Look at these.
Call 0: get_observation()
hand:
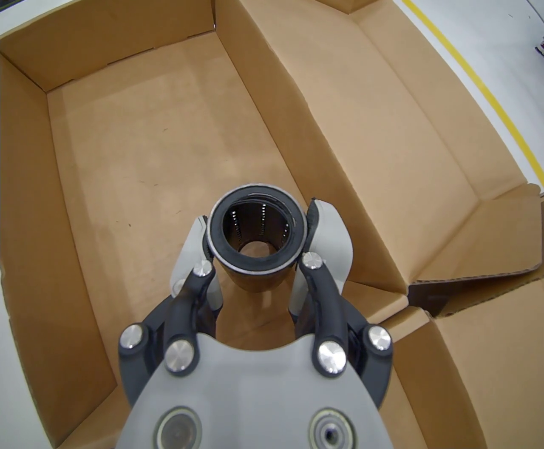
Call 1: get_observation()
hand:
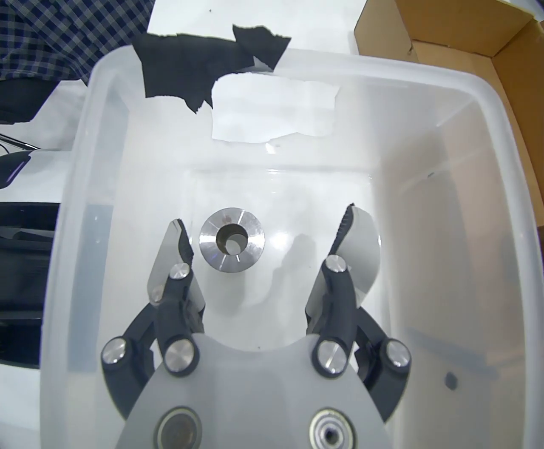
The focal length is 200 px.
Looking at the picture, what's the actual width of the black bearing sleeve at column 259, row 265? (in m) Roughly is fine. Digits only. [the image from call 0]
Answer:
0.05
